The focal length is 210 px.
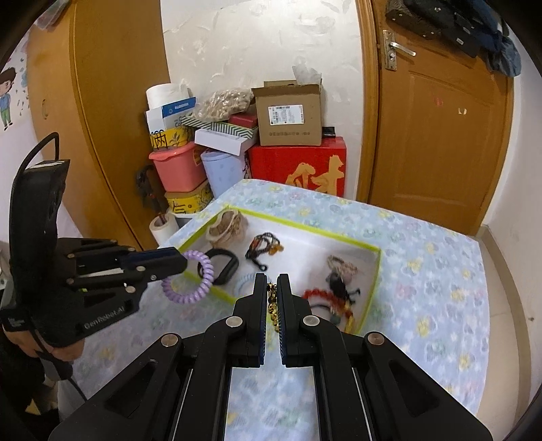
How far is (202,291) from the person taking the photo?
0.531ft

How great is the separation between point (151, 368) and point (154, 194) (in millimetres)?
962

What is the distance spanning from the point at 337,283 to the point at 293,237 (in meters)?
0.112

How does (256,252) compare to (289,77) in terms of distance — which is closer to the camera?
(256,252)

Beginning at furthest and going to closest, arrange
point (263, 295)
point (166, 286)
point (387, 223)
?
point (387, 223)
point (166, 286)
point (263, 295)

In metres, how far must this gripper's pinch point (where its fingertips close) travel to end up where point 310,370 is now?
0.136

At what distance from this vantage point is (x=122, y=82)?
1.785 ft

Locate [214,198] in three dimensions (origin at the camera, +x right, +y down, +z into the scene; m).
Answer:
(-0.247, -0.133, 0.915)

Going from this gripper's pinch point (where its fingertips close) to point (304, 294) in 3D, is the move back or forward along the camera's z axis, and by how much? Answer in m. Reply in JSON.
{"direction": "forward", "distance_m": 0.125}

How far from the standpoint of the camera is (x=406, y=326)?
19.9 cm

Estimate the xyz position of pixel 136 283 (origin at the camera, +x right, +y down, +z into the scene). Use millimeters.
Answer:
(-99, 41, 128)

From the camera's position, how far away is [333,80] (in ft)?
2.232

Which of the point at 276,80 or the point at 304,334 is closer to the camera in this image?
the point at 304,334

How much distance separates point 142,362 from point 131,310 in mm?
82

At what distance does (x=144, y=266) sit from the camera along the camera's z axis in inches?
5.69

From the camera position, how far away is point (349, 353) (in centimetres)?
6.2

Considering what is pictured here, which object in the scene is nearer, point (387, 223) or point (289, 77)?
point (387, 223)

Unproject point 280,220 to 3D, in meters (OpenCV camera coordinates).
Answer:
(0.018, -0.012, 0.336)

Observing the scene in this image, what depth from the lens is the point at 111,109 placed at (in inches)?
21.60

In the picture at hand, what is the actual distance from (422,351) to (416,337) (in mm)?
22

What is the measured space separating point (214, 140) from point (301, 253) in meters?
0.609

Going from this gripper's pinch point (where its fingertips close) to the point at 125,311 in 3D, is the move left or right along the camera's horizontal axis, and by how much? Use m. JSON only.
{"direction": "left", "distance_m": 0.098}

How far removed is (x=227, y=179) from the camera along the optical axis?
2.686 feet

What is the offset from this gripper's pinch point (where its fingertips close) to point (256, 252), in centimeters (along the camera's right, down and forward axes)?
(-2.1, 0.1, 18.5)

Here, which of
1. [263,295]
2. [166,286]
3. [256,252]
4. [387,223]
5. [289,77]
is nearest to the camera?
[263,295]

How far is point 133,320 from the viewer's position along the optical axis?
0.792ft

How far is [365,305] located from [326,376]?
7.82 inches
